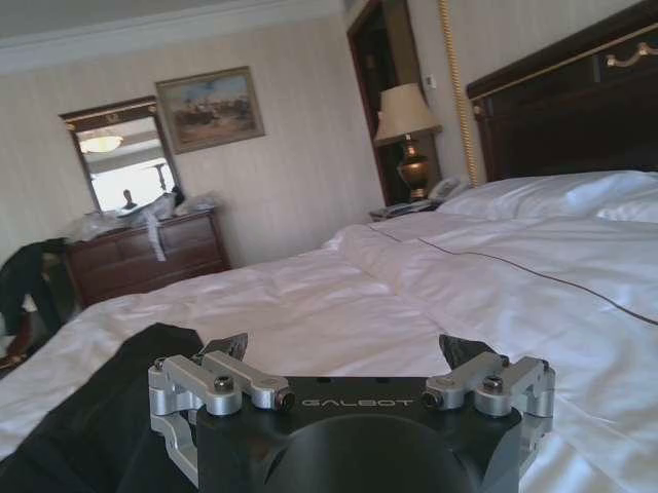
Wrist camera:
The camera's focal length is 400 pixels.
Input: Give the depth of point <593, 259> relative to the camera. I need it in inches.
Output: 26.9 in.
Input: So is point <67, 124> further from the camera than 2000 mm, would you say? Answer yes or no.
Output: Yes.
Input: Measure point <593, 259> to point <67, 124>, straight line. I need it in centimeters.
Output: 374.9 cm.
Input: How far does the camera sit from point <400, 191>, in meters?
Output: 3.871 m.
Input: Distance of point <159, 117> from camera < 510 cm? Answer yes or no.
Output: Yes.
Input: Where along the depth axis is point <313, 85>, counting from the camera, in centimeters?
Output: 371.3 cm.
